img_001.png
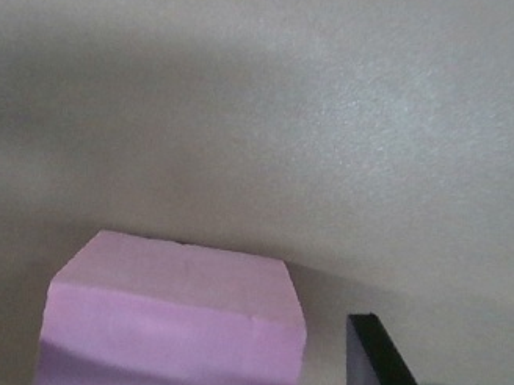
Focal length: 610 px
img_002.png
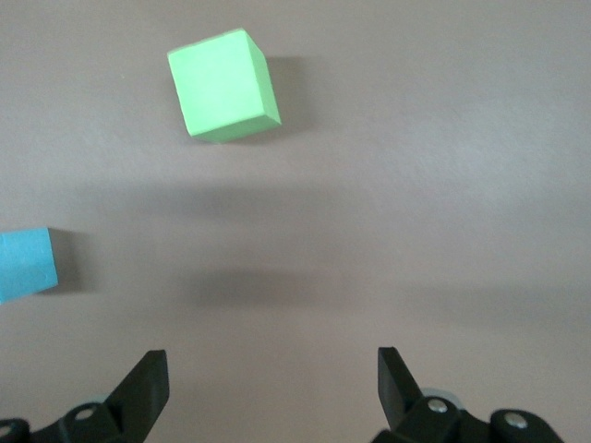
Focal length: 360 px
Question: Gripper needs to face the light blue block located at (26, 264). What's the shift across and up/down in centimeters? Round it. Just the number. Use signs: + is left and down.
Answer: (24, 0)

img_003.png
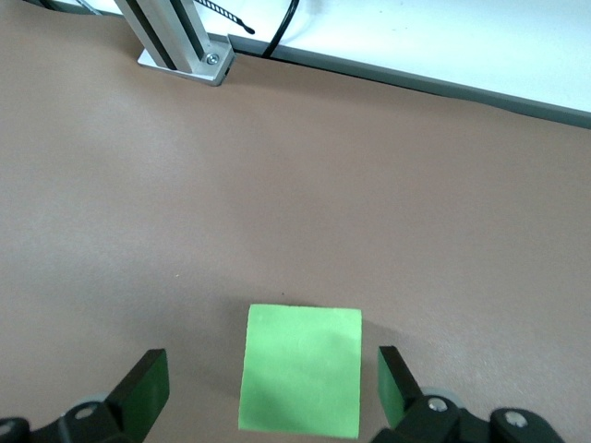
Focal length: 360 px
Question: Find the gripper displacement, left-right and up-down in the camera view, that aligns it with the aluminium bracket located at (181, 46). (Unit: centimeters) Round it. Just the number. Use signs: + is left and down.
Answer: (8, -19)

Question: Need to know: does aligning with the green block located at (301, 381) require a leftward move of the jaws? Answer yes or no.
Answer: No.

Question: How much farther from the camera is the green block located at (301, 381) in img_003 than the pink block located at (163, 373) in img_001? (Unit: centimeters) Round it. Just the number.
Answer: 2

